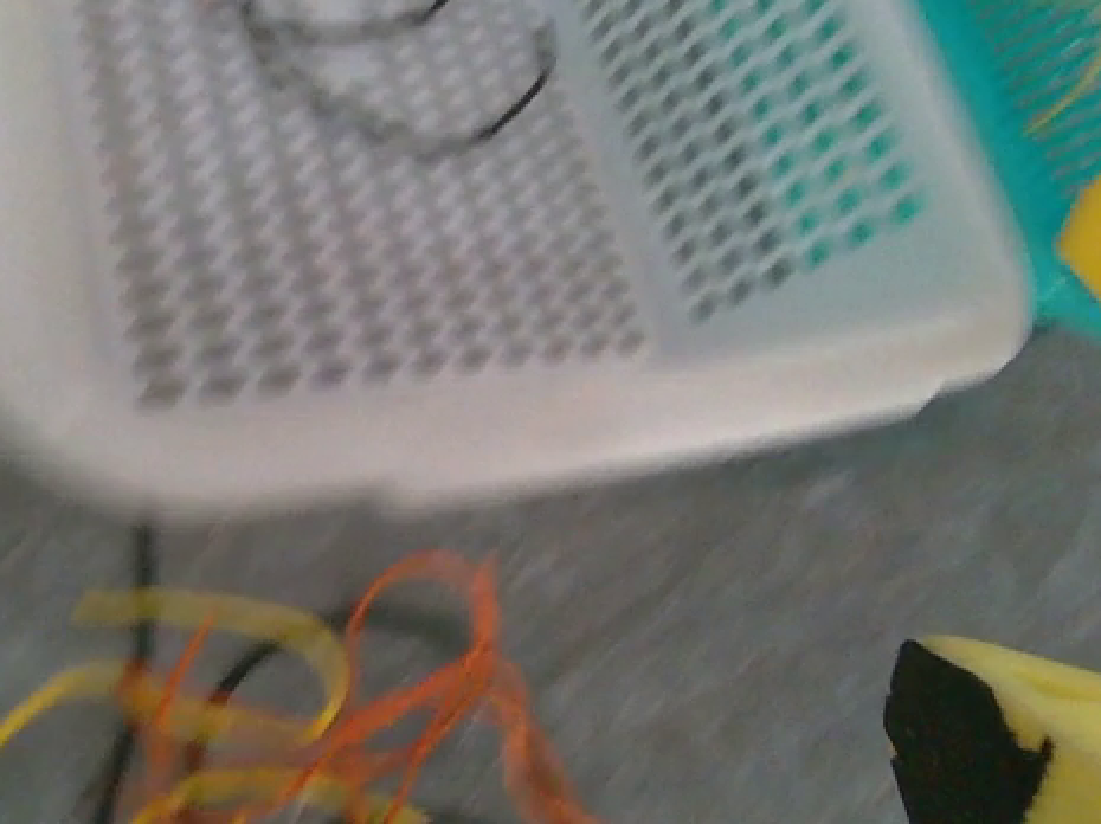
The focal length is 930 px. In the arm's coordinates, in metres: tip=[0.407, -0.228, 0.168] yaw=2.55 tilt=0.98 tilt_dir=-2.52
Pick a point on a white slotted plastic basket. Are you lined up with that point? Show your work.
White slotted plastic basket: at (219, 304)
Going straight down, the gripper lands at: (136, 740)
Offset right in the image ≈ 0.007 m
Offset up in the image ≈ 0.111 m
Image right, in the arm's axes = (cos(yaw), sin(yaw)) = (cos(2.55), sin(2.55)) = (-0.830, 0.558)
Image up, in the arm's axes = (-sin(yaw), cos(yaw)) = (-0.558, -0.830)
Move = offset right × image right + offset up × image up = 0.007 × (-0.830, 0.558) + 0.111 × (-0.558, -0.830) = (-0.068, -0.088) m
Target = tip + move = (0.407, -0.228) + (-0.068, -0.088) = (0.339, -0.316) m
Length of the move = √((-0.068)² + (-0.088)²) = 0.111 m
Lined up (within 0.02 m)? 0.111 ≥ 0.02, so no
